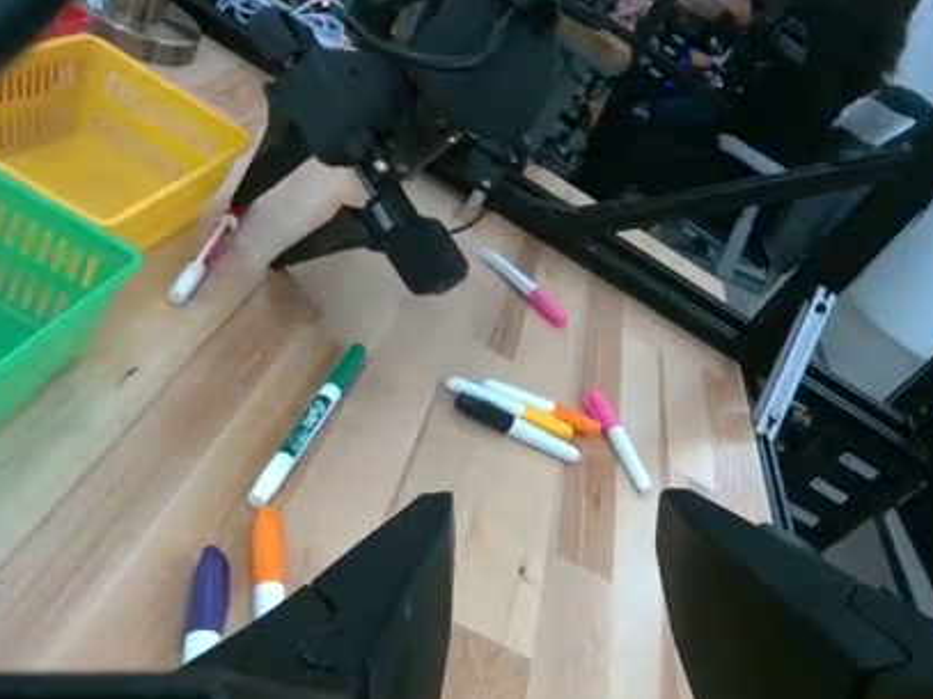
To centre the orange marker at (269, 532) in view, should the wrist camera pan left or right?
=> left
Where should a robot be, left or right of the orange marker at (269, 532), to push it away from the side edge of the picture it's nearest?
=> left
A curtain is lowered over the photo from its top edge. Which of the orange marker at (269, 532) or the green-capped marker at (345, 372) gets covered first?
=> the green-capped marker
